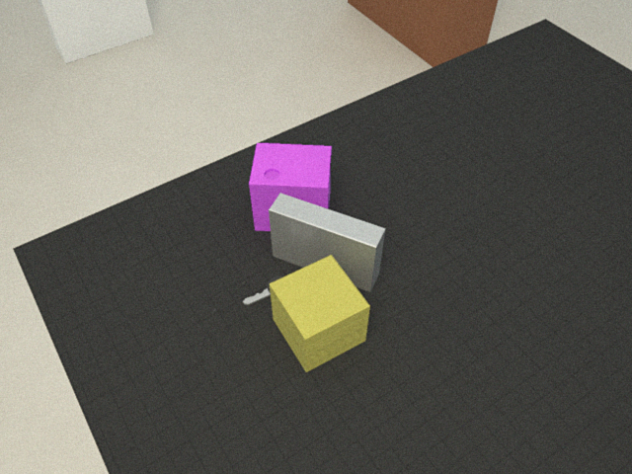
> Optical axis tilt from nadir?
39°
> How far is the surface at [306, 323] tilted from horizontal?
0°
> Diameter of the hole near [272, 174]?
0.6in
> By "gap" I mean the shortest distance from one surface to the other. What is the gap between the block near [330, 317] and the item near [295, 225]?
0.6in
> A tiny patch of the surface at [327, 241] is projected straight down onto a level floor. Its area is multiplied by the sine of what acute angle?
0°
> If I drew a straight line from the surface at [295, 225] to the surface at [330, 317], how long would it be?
3.7in
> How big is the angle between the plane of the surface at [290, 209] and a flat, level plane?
0°
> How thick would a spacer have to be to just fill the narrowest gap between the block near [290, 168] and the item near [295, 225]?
0.4in
